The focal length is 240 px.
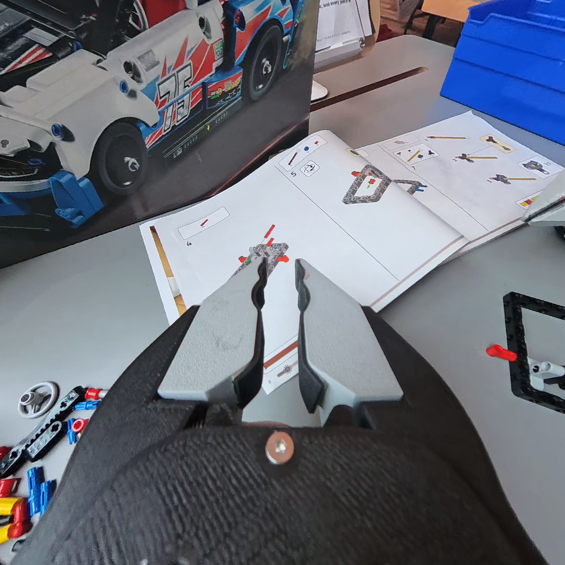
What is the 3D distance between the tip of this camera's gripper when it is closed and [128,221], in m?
0.198

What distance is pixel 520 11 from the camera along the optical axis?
39.9 centimetres

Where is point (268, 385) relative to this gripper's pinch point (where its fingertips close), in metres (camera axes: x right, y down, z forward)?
(-0.010, 0.090, 0.020)

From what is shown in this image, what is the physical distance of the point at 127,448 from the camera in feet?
0.174

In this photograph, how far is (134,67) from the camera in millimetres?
173

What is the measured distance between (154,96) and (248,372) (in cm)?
23.2

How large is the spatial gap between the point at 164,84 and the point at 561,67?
0.472 metres

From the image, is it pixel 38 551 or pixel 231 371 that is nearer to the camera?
pixel 38 551

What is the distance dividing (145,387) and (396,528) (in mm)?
63

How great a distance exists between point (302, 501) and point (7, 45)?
0.263 metres

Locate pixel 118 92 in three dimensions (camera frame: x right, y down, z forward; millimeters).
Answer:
(-123, -143, 178)

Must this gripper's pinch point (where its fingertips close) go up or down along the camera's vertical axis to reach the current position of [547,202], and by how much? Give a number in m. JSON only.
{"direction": "up", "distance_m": 0.039}

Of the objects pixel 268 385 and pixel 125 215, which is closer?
pixel 268 385

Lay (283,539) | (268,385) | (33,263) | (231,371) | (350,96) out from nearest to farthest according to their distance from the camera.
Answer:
1. (283,539)
2. (231,371)
3. (268,385)
4. (33,263)
5. (350,96)

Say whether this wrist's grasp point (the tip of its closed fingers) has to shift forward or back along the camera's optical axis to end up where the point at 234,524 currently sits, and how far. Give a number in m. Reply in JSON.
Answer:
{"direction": "back", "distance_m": 0.112}

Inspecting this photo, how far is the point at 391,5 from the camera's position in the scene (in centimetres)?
234.9

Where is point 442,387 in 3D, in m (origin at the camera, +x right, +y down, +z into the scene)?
(0.044, 0.029, 0.065)

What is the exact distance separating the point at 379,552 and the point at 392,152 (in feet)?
1.245

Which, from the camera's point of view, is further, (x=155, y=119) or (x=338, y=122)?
(x=338, y=122)

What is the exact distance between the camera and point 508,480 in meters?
0.145

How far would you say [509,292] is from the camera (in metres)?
0.205

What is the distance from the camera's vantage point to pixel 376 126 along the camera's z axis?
1.191 feet

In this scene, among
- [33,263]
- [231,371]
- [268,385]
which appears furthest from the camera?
[33,263]

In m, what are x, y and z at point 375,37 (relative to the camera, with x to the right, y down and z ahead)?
(0.147, -0.386, 0.374)

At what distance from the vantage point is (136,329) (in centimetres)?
19.6

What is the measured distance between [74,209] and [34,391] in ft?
0.506

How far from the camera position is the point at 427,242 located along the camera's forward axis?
192mm
